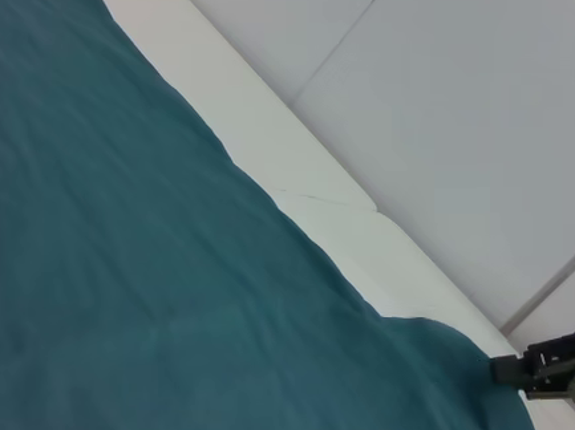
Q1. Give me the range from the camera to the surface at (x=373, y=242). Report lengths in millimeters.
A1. roughly 788 mm

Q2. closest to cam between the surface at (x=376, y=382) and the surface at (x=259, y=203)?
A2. the surface at (x=376, y=382)

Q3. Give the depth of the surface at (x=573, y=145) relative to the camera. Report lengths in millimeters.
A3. roughly 833 mm

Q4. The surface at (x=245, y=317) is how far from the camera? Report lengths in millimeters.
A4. roughly 471 mm

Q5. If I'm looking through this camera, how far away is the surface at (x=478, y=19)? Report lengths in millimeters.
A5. roughly 883 mm

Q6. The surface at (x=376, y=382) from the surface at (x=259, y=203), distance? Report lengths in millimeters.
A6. roughly 180 mm

